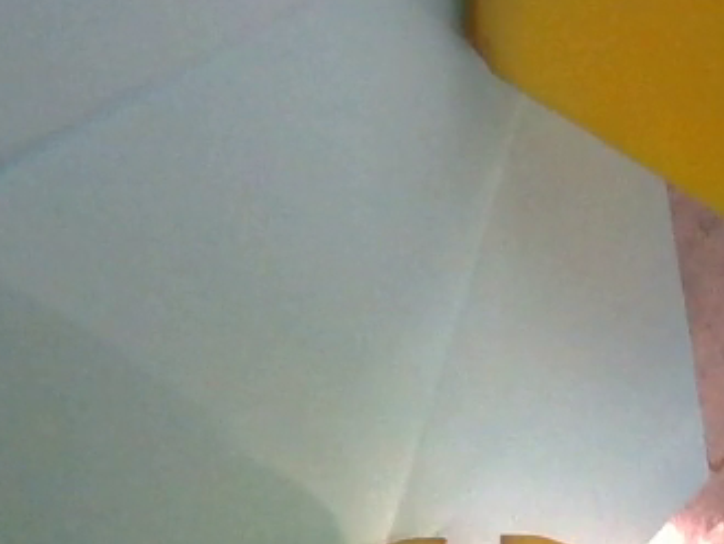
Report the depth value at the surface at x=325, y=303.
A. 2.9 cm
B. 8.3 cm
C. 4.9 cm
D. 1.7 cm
B.
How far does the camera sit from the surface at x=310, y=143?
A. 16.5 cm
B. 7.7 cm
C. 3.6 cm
B.
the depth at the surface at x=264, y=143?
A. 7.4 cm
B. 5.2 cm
A.
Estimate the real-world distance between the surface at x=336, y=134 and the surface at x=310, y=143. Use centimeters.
0.3 cm
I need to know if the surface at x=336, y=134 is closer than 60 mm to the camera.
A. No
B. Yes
A.
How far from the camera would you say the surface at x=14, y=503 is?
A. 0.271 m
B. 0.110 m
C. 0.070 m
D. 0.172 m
C.
